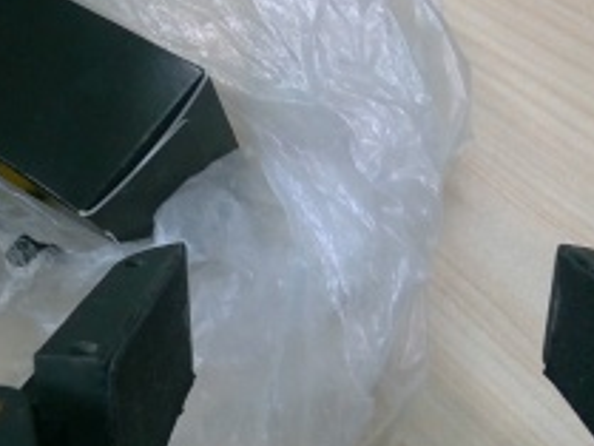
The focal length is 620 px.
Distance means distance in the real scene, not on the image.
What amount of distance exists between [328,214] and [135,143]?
0.195 ft

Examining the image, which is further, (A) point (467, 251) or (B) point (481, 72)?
(B) point (481, 72)

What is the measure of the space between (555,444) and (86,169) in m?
0.144

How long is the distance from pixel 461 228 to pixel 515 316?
0.104 feet

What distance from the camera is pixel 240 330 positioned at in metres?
0.176

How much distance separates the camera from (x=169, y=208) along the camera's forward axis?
0.587ft

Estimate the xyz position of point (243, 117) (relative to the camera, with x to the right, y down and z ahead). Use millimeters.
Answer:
(-17, -34, 201)

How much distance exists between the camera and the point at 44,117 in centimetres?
16.7

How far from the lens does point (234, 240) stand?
0.183 meters

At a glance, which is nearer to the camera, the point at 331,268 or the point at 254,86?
the point at 331,268

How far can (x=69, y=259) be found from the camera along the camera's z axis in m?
0.183

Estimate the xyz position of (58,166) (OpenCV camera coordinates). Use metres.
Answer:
(-0.061, -0.014, 0.161)

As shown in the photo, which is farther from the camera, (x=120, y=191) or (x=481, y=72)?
(x=481, y=72)

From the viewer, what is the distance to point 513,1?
0.224 metres

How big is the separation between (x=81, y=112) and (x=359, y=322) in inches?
3.74

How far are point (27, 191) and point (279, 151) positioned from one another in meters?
0.075

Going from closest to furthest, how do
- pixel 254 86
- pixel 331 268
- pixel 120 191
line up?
pixel 120 191, pixel 331 268, pixel 254 86

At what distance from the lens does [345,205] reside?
187 millimetres

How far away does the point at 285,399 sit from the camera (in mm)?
171

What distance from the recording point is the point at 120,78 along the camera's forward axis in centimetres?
16.7

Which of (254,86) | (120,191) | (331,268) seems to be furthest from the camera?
(254,86)

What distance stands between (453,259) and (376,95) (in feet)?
0.192

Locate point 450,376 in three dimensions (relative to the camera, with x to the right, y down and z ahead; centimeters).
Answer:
(4.4, 4.4, 17.4)
